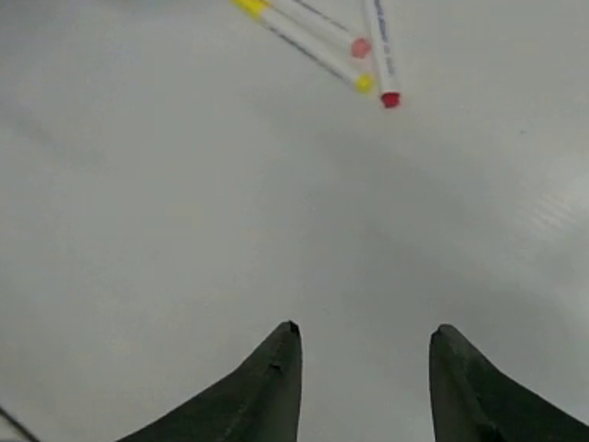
Can you estimate how far the pink-capped marker at (x=296, y=5) is from the red-capped marker at (x=372, y=11)? Use inches. Reply in plain English.
Answer:
The 3D distance between the red-capped marker at (x=372, y=11) and the pink-capped marker at (x=296, y=5) comes to 2.1 inches.
Is it more than 8 inches from the camera to the yellow-capped marker at (x=300, y=42)?
Answer:
Yep.
Estimate how far point (x=142, y=19) lies from the yellow-capped marker at (x=300, y=42) in the physical scene. Use inches. Reply in plain English.
Answer:
Between the yellow-capped marker at (x=300, y=42) and point (x=142, y=19), the distance is 5.2 inches.
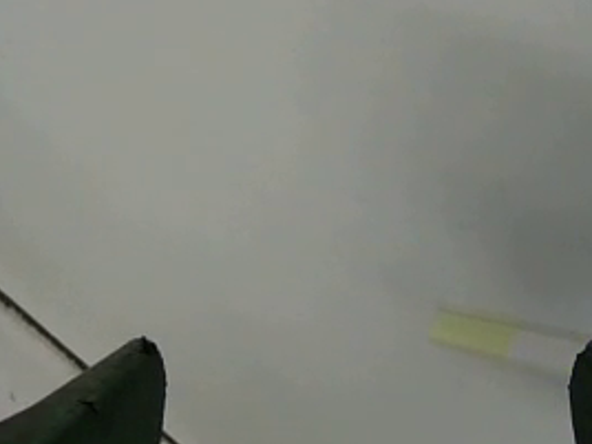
Can you estimate how far the yellow stick at (x=540, y=350) is from point (x=325, y=171)? Use inches. Reply in plain English.
Answer:
The 3D distance between point (x=325, y=171) and the yellow stick at (x=540, y=350) comes to 3.9 inches.
Is it more than 20 inches from the camera to the yellow stick at (x=540, y=350)?
Answer:
Nope.
Estimate how far point (x=252, y=226) lies from point (x=509, y=283) in the physical scene. Use inches. Reply in plain English.
Answer:
Between point (x=509, y=283) and point (x=252, y=226), the distance is 4.2 inches.
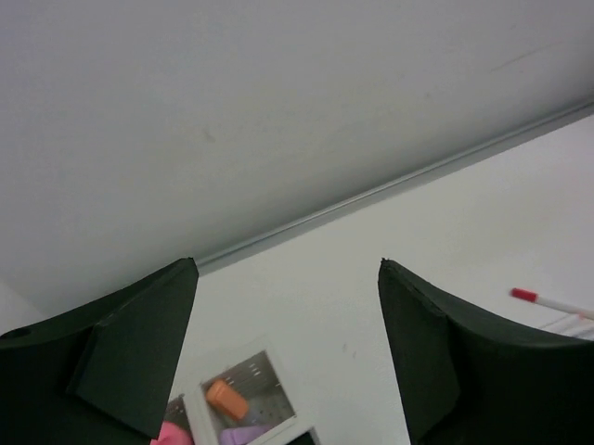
Can you estimate how far point (x=388, y=61) is from the red-capped pen at (x=548, y=300)? Use inches. Reply in plain English.
Answer:
The 3D distance between the red-capped pen at (x=548, y=300) and point (x=388, y=61) comes to 16.9 inches.
Is it more than 30 inches from the camera to the bin at (x=197, y=408)?
Answer:
Nope.
Estimate how far the bin at (x=197, y=408) lies from point (x=202, y=171) in the physical scene. Use inches. Reply in plain English.
Answer:
Between point (x=202, y=171) and the bin at (x=197, y=408), the distance is 13.7 inches.
